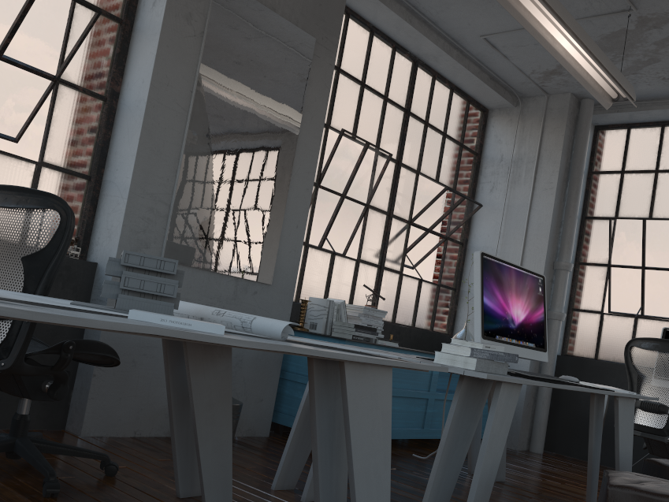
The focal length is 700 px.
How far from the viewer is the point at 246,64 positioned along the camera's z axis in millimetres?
4219

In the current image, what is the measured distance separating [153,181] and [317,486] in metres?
2.18

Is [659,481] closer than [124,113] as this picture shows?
Yes

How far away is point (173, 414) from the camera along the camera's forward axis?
2.66 metres

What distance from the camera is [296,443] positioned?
10.5 ft

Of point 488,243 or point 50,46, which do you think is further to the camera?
point 488,243

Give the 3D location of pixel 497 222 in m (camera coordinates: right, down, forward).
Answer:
(1.55, -0.27, 6.65)

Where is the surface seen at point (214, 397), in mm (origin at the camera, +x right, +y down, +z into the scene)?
(-451, 552, 2611)

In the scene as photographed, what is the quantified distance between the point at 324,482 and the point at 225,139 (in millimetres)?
2465

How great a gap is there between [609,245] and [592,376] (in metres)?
1.22

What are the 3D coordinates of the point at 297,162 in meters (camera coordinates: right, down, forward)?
(-0.24, -0.58, 4.61)

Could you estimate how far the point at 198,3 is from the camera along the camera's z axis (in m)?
3.96

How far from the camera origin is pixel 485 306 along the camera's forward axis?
3315 mm

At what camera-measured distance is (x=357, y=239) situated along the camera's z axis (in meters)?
37.1

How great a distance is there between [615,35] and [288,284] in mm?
3055

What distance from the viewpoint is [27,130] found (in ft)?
104

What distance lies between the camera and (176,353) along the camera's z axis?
2.65m

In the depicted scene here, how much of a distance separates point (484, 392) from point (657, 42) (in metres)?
3.63

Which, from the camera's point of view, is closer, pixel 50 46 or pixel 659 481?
pixel 659 481

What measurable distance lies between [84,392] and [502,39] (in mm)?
4110

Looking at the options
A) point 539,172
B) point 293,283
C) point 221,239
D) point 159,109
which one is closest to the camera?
point 159,109

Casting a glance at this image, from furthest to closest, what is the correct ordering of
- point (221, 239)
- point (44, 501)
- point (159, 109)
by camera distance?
point (221, 239) → point (159, 109) → point (44, 501)

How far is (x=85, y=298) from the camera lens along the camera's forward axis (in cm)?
370
